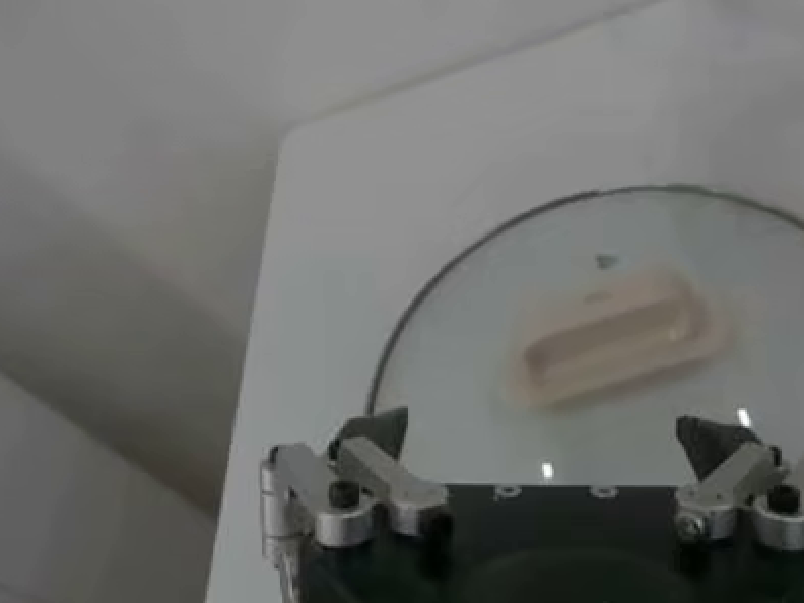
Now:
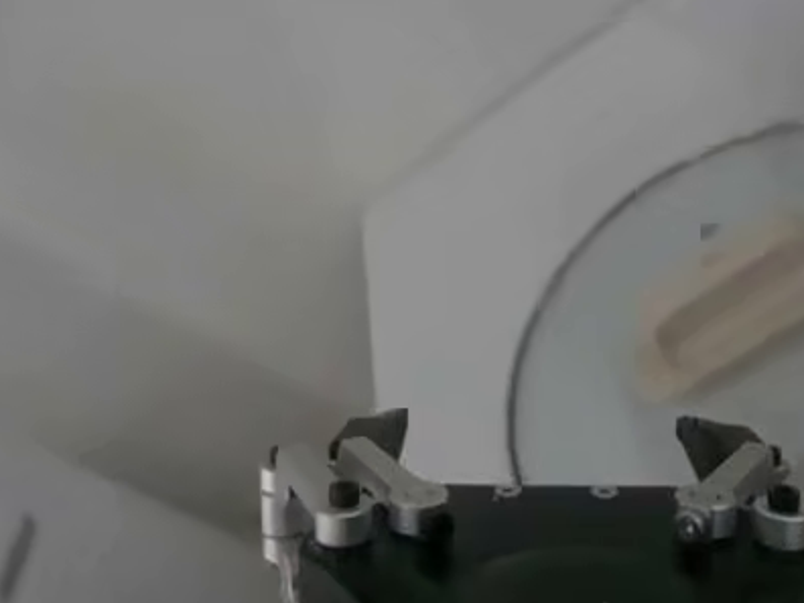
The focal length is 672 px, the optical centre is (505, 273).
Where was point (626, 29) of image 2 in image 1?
[580, 46]
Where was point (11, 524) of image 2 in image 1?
out of view
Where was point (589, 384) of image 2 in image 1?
[457, 377]
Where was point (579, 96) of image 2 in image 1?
[520, 97]
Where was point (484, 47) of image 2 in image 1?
[442, 21]
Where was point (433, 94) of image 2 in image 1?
[380, 51]
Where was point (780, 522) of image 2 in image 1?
on the gripper
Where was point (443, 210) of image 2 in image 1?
[361, 168]
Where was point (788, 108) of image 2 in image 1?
[700, 172]
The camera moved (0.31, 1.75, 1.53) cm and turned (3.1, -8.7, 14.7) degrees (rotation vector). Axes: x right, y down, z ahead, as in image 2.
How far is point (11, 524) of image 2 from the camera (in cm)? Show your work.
In image 1: out of view, so can't triangulate
Depth by eye ≈ 49.3 cm
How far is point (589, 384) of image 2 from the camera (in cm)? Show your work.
In image 1: (457, 377)
Lens distortion: small
Corrected for the turn = (457, 377) rotated by (-3.1, 8.7, -14.7) degrees = (591, 411)
Shift in y = 411 - 384 = 27 px
Pixels from centre = 411 - 273 = 138 px
Depth = (focal length * move down - pixels from centre * move ahead) / shift = (672 * 1.75 - 138 * 1.53) / 27 = (1176 - 211.14) / 27 = 964.86 / 27 = 35.7 cm
